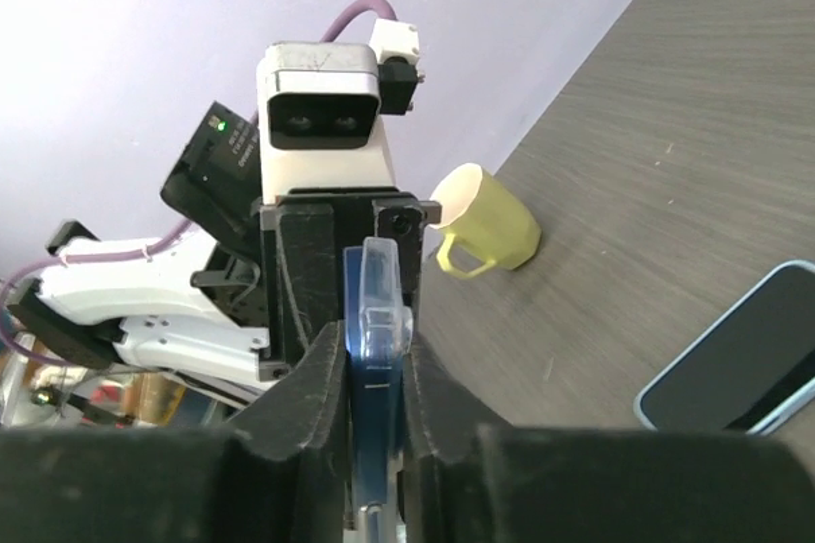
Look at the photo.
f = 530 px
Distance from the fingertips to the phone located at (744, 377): 306 millimetres.
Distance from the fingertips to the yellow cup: 407 millimetres.
